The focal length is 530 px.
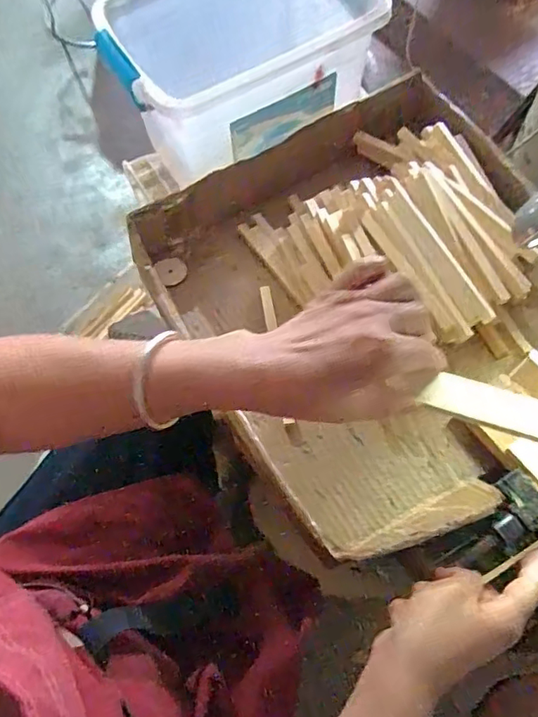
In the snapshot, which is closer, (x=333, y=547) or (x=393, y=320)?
(x=393, y=320)

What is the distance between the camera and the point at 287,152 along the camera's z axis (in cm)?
64.0

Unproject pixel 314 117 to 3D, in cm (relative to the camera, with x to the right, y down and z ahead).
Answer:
(5.0, -25.4, 63.7)

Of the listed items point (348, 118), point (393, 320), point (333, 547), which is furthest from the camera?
point (348, 118)

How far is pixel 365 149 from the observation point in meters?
0.664

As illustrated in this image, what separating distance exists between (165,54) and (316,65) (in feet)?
0.609

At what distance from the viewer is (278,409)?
37.1cm

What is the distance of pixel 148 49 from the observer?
2.115ft

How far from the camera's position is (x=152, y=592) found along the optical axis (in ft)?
1.660

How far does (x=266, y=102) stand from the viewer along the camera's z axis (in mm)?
584

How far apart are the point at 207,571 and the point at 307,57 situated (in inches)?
20.52

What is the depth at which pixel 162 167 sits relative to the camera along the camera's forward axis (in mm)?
718

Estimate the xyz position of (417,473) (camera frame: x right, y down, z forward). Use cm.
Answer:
(14.3, 11.8, 50.3)

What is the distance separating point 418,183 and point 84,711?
1.734 ft

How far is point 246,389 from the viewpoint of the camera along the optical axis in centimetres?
36.3

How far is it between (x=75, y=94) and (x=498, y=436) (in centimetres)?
170.5

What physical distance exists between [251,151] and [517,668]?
66.9cm

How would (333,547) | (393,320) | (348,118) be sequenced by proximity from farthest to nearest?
(348,118) → (333,547) → (393,320)

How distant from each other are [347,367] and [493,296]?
27.3 cm

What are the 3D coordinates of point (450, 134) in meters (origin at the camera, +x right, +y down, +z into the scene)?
(0.199, -0.233, 0.631)

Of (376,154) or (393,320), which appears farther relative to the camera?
(376,154)

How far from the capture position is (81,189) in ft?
5.186
